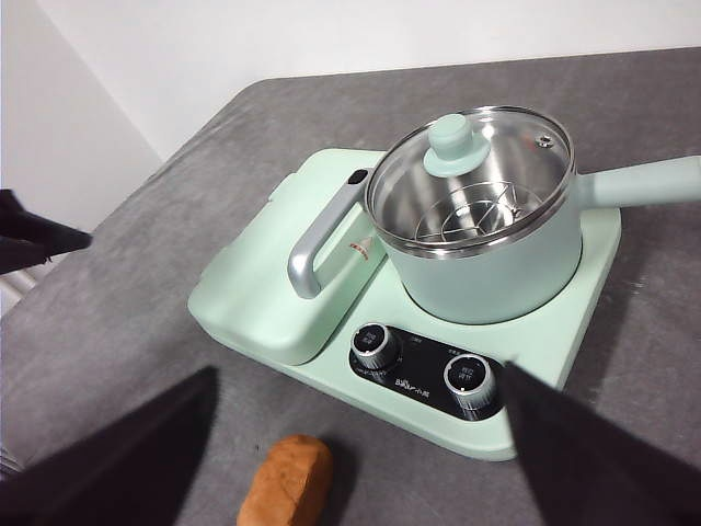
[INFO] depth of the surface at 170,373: 56.4 cm.
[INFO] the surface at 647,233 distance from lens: 45.0 cm.
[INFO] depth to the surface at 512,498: 34.8 cm.
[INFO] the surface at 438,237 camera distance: 38.0 cm.
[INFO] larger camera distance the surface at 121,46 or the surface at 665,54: The surface at 121,46.
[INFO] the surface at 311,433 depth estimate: 44.3 cm.
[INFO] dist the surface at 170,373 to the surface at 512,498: 39.0 cm.
